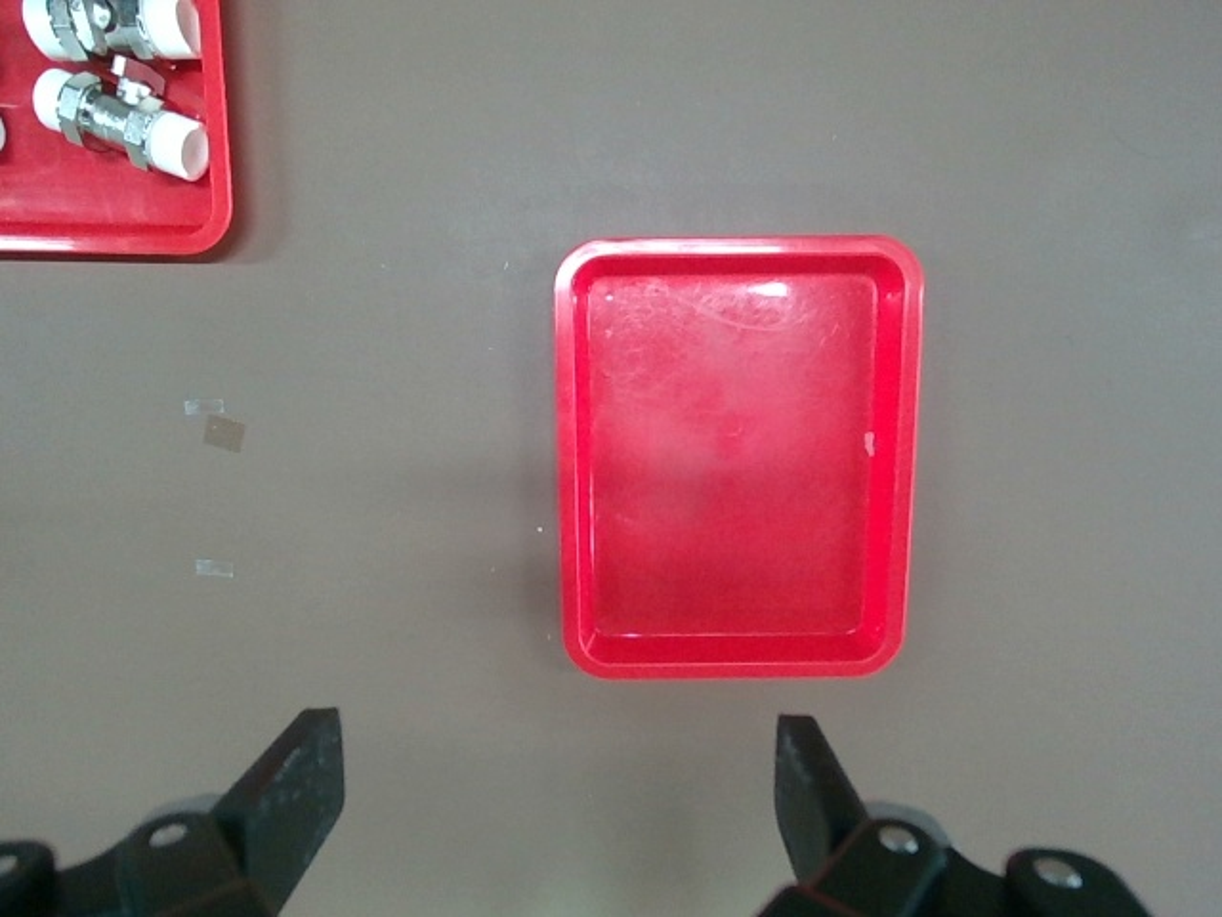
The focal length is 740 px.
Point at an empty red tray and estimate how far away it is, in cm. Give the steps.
Location: (736, 650)
Edges: (737, 240), (743, 677)
Apparent span = sqrt((743 - 737)^2 + (677 - 240)^2) = 437 px
Physical span ≈ 33.0 cm
Depth = focal length * physical span / apparent span = 740 * 33.0 / 437 = 55.9 cm
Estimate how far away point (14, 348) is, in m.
0.57
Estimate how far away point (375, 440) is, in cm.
57.8
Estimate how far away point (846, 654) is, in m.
0.58
